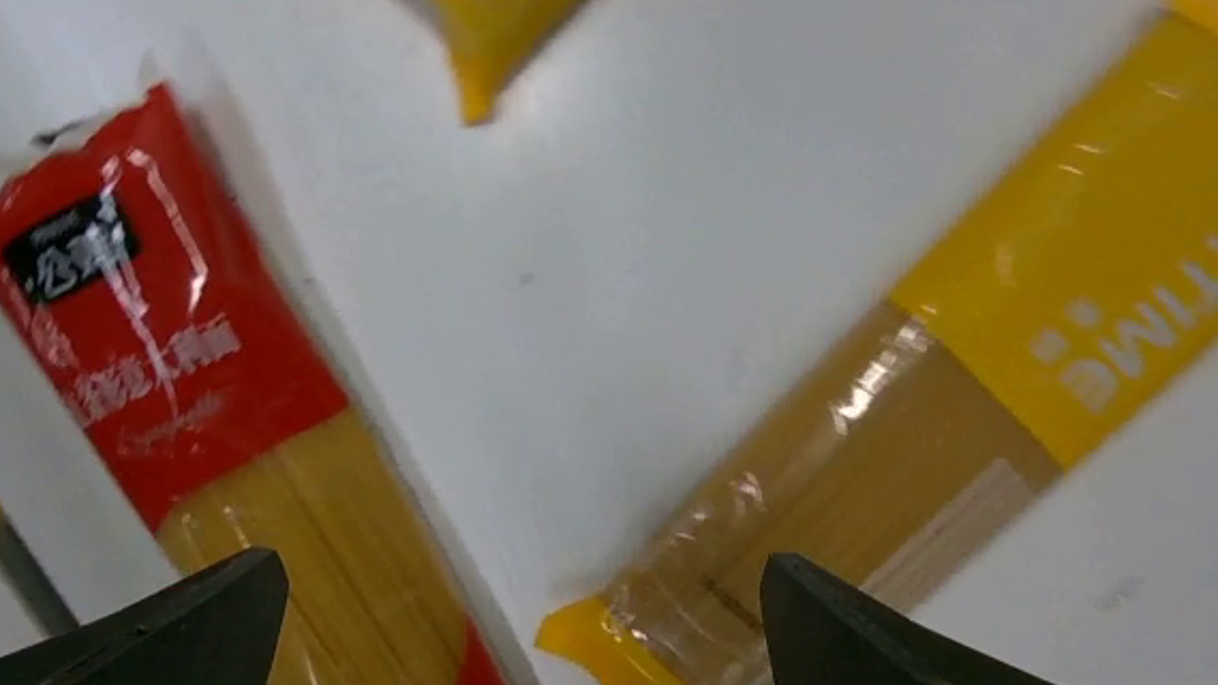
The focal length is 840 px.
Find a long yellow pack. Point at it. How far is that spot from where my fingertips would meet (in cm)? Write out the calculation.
Where the fingertips would meet: at (519, 568), depth ≈ 14.9 cm
Long yellow pack: at (1062, 305), depth ≈ 24.1 cm
Forward = object depth - fingertip depth = 24.1 - 14.9 = 9.2 cm
Right of the fingertips ≈ 15.4 cm
Down from the fingertips ≈ -6.4 cm
Straight-line distance = √(forward² + right² + down²) = √(9.2² + 15.4² + (-6.4)²) = 19.0 cm
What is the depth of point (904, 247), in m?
0.262
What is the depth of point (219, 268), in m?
0.238
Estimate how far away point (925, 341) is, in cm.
24.7
